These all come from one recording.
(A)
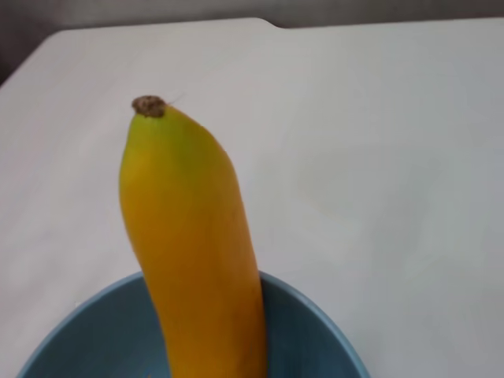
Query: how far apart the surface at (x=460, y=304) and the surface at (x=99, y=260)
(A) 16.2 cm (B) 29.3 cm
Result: (B)
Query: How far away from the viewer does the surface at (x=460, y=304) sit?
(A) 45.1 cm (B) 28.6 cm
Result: (B)
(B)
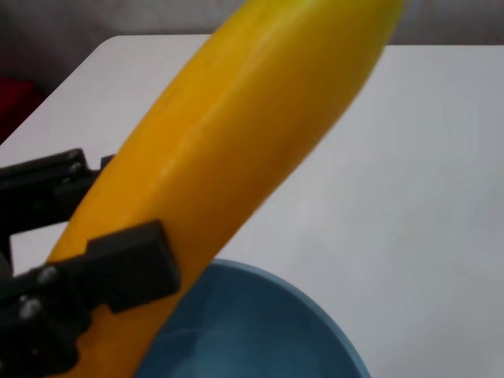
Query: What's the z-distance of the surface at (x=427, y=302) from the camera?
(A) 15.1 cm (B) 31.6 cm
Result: (B)
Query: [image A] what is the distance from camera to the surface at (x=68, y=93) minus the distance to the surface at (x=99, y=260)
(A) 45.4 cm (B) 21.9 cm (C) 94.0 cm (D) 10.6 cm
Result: (B)
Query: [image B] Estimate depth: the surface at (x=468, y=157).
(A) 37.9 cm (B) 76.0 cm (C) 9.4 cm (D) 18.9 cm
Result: (A)
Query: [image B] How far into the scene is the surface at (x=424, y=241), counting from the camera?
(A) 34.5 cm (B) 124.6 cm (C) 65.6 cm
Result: (A)
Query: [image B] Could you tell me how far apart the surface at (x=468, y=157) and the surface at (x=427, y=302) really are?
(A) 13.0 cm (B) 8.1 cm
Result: (A)
